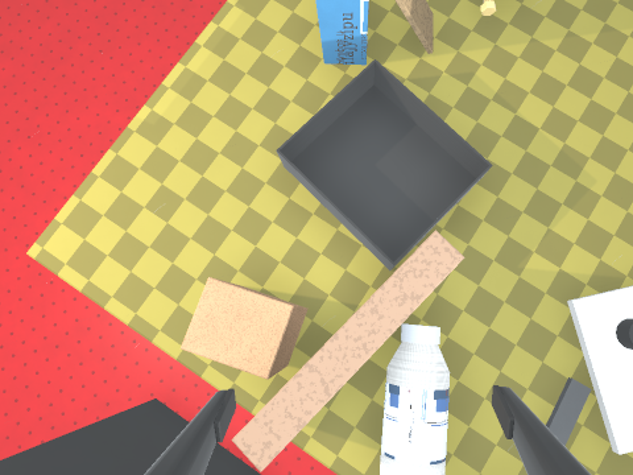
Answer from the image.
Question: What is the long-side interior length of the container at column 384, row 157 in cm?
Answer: Approximately 12.8 cm.

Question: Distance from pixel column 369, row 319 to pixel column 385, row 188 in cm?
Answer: Approximately 16.5 cm.

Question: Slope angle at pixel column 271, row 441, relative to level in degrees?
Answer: Approximately 0°.

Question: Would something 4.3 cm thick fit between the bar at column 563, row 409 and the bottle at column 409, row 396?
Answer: Yep.

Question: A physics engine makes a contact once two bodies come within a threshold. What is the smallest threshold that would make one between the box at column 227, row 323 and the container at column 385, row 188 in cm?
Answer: Approximately 7.1 cm.

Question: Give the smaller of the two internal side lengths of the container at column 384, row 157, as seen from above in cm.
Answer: Approximately 11.0 cm.

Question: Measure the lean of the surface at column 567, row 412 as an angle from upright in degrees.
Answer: Approximately 90°.

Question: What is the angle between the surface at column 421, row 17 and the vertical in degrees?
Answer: Approximately 28°.

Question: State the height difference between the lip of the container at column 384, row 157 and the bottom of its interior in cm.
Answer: Approximately 3.7 cm.

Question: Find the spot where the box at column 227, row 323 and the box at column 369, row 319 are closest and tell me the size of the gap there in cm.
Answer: Approximately 1.1 cm.

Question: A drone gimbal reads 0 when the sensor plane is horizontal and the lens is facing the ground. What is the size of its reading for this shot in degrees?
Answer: Approximately 12°.

